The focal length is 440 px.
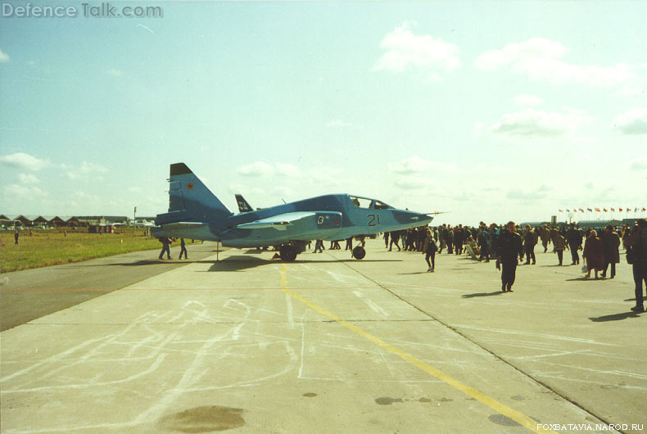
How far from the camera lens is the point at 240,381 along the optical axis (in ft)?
16.6

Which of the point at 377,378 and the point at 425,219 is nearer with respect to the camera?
the point at 377,378

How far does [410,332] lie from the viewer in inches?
294

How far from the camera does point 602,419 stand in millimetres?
3992

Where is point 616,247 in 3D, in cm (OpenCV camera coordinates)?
(1005, 105, 1502)

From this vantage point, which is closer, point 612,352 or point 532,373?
point 532,373

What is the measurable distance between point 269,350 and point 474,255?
2054 cm

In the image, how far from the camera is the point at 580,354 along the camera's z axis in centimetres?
608

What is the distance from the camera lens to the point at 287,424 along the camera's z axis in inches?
154

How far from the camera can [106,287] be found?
13398 mm

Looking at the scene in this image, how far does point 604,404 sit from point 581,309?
6037mm

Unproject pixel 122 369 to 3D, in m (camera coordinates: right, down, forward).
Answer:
(-2.53, 1.92, 5.50)

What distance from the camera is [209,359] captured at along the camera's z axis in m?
5.92

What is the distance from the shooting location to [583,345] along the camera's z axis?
655 centimetres

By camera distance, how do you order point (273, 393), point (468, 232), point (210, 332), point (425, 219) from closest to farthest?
point (273, 393) < point (210, 332) < point (425, 219) < point (468, 232)

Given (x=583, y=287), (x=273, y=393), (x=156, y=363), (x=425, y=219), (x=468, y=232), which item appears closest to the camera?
(x=273, y=393)

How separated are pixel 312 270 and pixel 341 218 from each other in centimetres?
543

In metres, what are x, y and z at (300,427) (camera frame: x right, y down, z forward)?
(-0.21, 1.85, 3.85)

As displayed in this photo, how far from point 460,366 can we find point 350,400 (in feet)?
6.08

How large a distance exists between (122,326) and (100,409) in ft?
13.2

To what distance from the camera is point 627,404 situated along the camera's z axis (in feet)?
14.2

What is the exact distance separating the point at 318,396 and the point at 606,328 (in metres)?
5.95

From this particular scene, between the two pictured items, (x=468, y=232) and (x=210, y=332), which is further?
(x=468, y=232)
